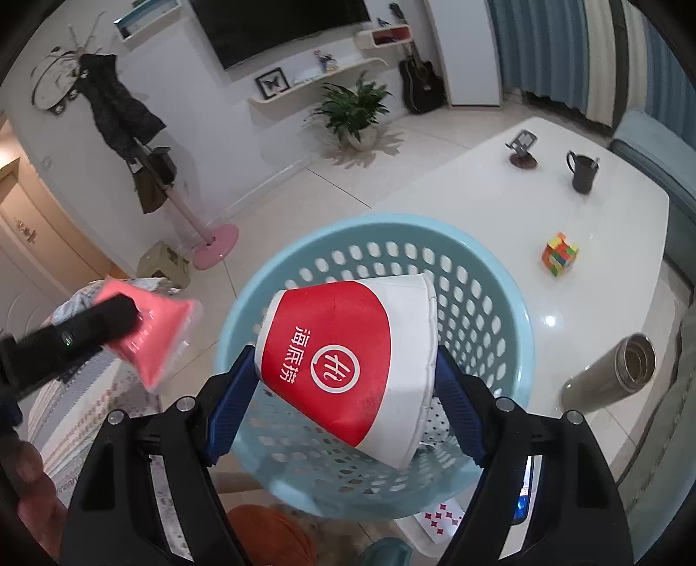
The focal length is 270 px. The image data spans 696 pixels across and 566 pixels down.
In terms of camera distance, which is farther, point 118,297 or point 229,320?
point 229,320

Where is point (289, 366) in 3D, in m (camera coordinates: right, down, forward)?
(-0.022, 0.033, 0.100)

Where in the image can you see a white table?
(609, 209)

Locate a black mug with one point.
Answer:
(583, 172)

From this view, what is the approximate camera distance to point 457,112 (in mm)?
1737

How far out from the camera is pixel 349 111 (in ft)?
4.462

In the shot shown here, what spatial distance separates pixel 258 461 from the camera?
0.158 meters

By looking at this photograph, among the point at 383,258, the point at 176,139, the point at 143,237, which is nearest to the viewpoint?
the point at 383,258

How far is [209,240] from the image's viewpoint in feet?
5.009

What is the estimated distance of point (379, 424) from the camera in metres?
0.091

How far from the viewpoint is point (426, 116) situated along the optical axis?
1808mm

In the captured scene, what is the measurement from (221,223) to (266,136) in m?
0.675

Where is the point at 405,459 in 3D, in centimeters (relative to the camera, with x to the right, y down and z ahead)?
(2.3, 6.9, 8.7)

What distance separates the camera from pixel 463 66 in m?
1.431

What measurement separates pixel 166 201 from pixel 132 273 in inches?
24.45

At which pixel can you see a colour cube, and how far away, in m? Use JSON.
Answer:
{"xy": [560, 254], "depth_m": 0.379}

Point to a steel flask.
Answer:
[609, 376]

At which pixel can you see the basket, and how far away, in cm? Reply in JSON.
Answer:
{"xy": [491, 278], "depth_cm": 19.2}

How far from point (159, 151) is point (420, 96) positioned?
192.9 cm

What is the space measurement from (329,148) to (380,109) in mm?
511

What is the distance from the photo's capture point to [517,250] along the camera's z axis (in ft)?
1.548

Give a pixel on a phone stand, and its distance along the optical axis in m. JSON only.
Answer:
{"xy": [524, 150], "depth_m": 0.576}
